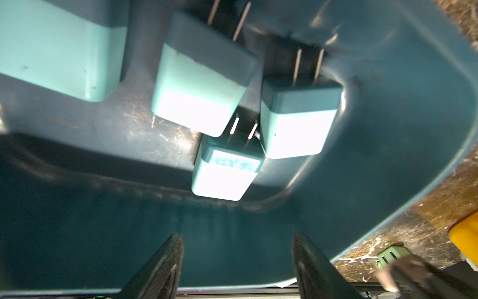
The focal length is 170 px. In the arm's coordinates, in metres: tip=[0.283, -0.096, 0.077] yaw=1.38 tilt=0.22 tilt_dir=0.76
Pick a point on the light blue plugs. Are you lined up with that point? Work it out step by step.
Light blue plugs: pixel (297, 122)
Going straight down, the gripper lands at: (227, 193)
Error right in the picture: about 0.042 m
Error up in the picture: about 0.052 m
Picture right, in the arm's axes = (cos(yaw), sin(yaw)) = (cos(1.38), sin(1.38)) = (0.190, 0.982)
Picture up, in the arm's axes = (-sin(yaw), cos(yaw)) = (-0.982, 0.190)
Move = error right * picture right + error up * picture up = 0.042 * (0.190, 0.982) + 0.052 * (-0.982, 0.190) = (-0.043, 0.051) m
Goal = tip + move = (0.283, -0.096) + (-0.043, 0.051) = (0.240, -0.045) m
Distance to move = sqrt((-0.043)^2 + 0.051^2) = 0.067 m
Lined up (within 0.02 m)? 0.067 >= 0.02, so no
